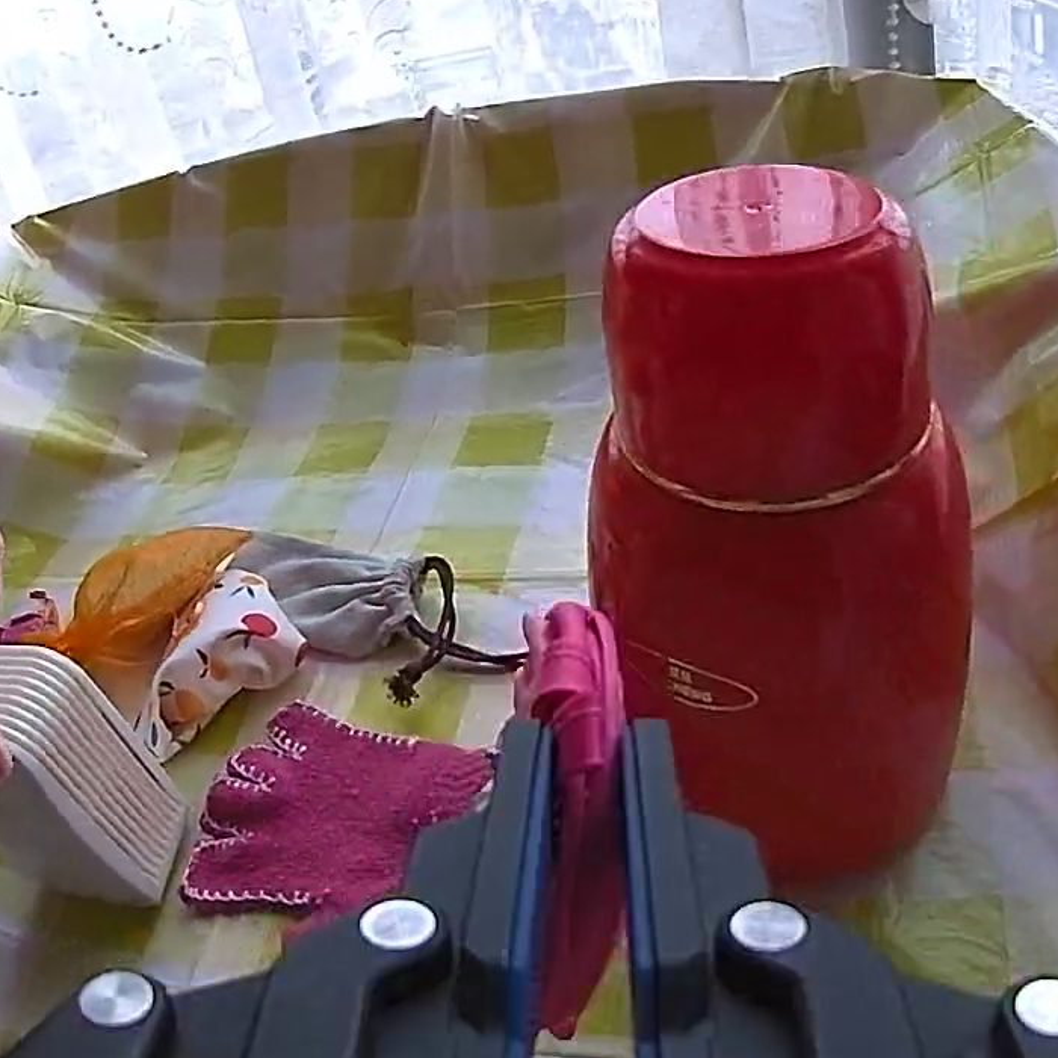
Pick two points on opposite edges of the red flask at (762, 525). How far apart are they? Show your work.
Physical size ≈ 11.3 cm
Endpoints: (590, 525), (969, 525)
Size in the image = 969 - 590 = 379 px
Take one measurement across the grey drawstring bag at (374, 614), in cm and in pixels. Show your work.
Physical size ≈ 5.9 cm
Endpoints: (348, 657), (411, 558)
Size in the image = √((411 - 348)² + (657 - 558)²) = 117 px
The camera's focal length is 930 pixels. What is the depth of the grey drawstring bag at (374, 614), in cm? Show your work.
Distance = focal length × physical size / size in the image = 930 × 5.9 / 117 = 46.9 cm
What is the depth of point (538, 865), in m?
0.09
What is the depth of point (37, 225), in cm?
70.1
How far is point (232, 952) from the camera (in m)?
0.32
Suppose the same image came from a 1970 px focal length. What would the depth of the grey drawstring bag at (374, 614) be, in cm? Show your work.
Distance = focal length × physical size / size in the image = 1970 × 5.9 / 117 = 99.3 cm
